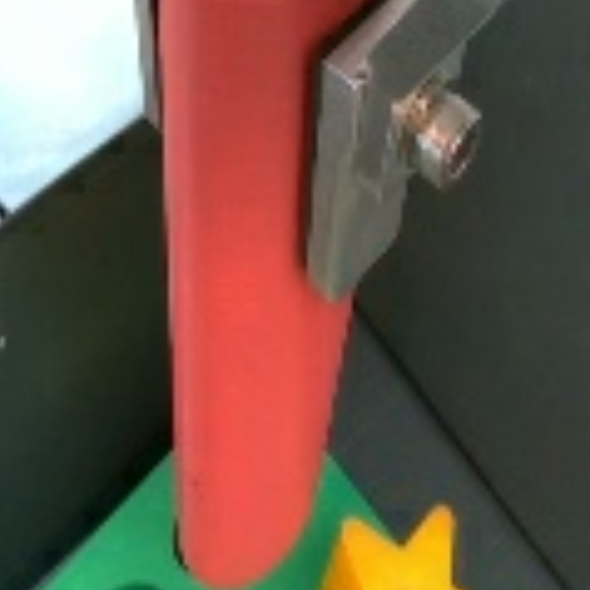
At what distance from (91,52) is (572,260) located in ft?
1.002

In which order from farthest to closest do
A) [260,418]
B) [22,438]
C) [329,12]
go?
[22,438]
[260,418]
[329,12]

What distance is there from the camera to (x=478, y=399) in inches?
16.19

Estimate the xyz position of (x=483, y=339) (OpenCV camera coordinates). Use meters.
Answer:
(0.096, 0.017, 0.408)

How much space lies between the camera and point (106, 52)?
49.4cm

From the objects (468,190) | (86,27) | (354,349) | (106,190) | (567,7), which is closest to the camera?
(106,190)

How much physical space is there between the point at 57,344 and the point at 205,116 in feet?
0.702

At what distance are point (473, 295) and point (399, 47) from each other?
11.90 inches

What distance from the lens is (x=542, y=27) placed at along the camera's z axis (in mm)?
381

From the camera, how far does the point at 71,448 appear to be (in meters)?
0.353

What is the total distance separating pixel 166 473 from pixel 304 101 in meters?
0.244

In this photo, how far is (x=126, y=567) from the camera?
1.089 ft

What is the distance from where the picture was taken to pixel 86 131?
47.0cm

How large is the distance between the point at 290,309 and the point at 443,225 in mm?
266

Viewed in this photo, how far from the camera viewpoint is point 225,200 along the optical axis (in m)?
0.142

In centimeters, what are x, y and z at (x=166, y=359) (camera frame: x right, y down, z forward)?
(-6.4, 2.4, 37.6)

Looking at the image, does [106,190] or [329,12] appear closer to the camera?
[329,12]

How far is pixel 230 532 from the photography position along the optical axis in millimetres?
213

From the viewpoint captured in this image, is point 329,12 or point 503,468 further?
point 503,468

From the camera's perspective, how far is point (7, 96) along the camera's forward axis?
1.553 feet

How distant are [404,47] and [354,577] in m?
0.156

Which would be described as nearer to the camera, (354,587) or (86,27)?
(354,587)

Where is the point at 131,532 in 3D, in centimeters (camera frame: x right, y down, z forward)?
(-7.3, 7.9, 33.8)
